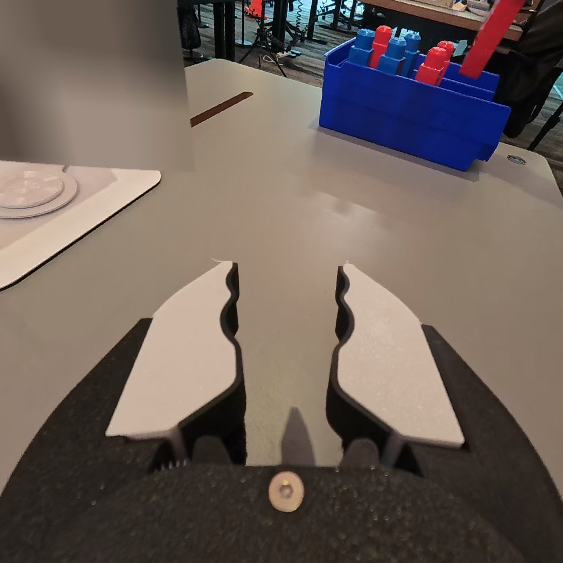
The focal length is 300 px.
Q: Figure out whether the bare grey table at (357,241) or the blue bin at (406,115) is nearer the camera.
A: The bare grey table.
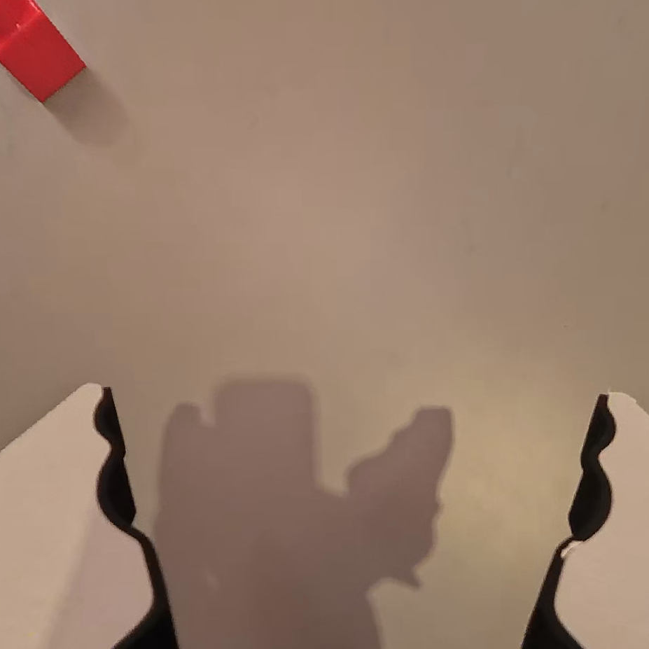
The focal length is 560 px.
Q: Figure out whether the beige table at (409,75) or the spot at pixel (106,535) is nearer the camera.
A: The spot at pixel (106,535).
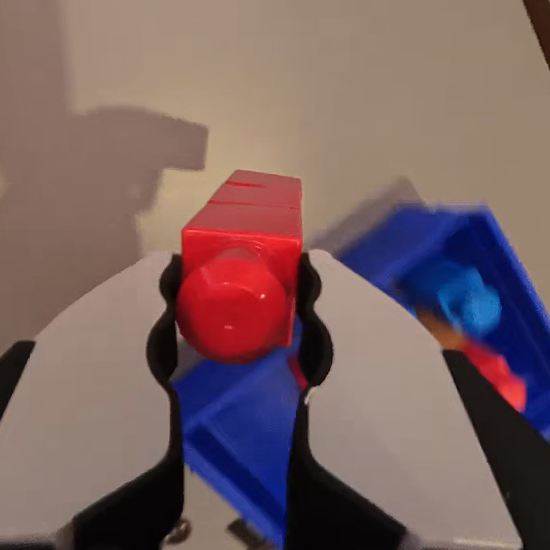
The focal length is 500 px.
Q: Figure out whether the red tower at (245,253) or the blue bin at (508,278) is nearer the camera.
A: The red tower.
